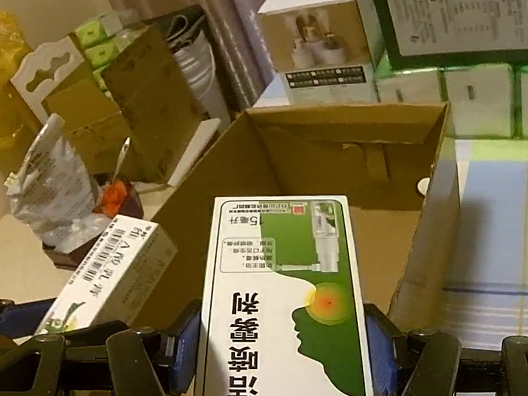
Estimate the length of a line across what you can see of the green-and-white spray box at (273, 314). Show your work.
Real span: about 4.9 cm
Opposite edges: (202, 311), (364, 319)
Span in the image = sqrt((364 - 202)^2 + (319 - 311)^2) = 162 px
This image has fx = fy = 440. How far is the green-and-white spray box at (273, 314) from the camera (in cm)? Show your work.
Depth = focal length * real span / span in the image = 440 * 4.9 / 162 = 13.3 cm
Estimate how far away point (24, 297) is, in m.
1.04
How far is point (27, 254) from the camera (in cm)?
119.8
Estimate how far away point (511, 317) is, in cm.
32.0
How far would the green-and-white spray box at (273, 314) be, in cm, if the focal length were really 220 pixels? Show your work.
Depth = focal length * real span / span in the image = 220 * 4.9 / 162 = 6.7 cm
